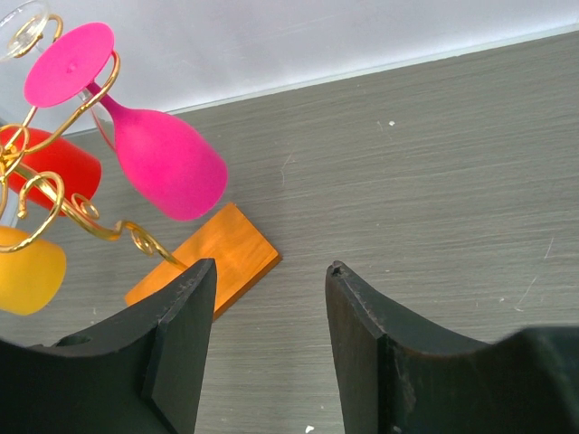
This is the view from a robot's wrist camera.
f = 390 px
Prompt: Of the spot at (441, 262) and the spot at (141, 93), which one is farther from the camera?
Response: spot at (141, 93)

Prompt: From where this photo was taken, how far away is the spot at (310, 71) (cm)? Number only.
Response: 65.8

Prompt: which one closer to camera, the spot at (557, 149) or the spot at (166, 201)?
Response: spot at (166, 201)

Prompt: Give me the depth of the spot at (460, 326). (Unit: cm) Number only.
Response: 43.6

Prompt: How far off is the spot at (460, 326) from the spot at (198, 61) (cm)? Number only.
Response: 55.7

Prompt: What's the depth to the spot at (198, 61) (cm)? Number only.
Response: 65.4

